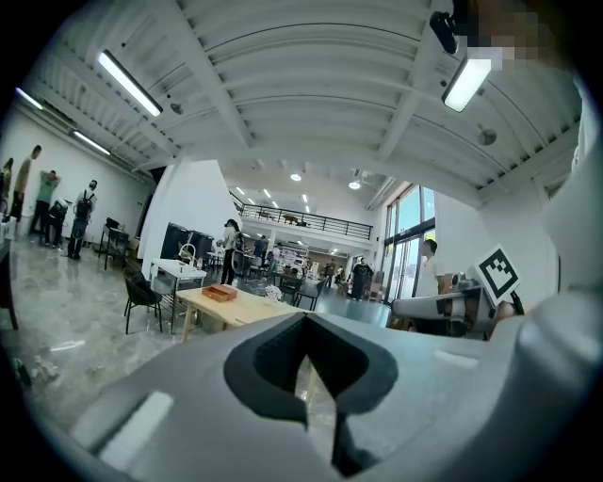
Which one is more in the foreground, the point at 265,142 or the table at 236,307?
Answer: the table at 236,307
